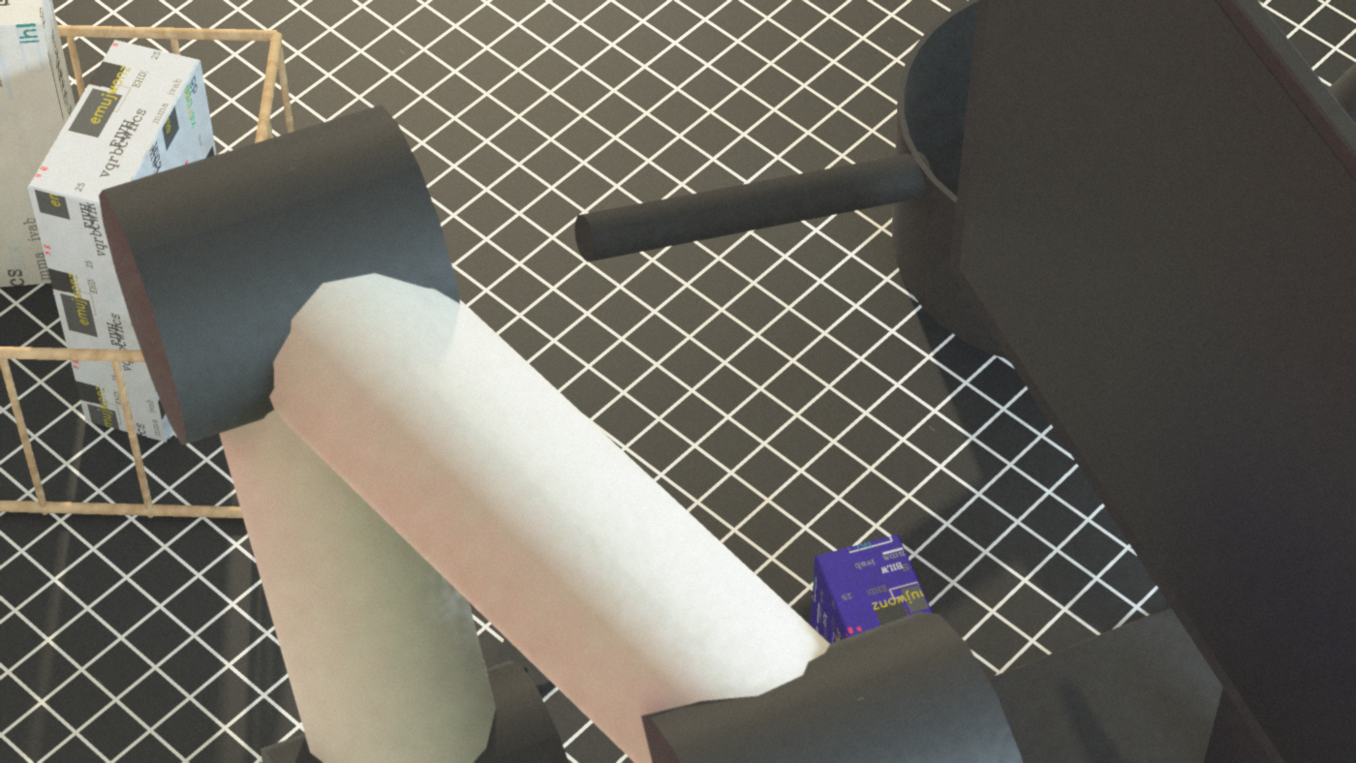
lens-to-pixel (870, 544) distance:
1.33 meters
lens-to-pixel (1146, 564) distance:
1.30 meters
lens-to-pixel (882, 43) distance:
1.63 meters
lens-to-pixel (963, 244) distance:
1.37 meters
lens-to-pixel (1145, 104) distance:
1.15 meters
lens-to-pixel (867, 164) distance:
1.45 meters
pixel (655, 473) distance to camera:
1.46 meters
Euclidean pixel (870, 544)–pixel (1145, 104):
0.26 meters
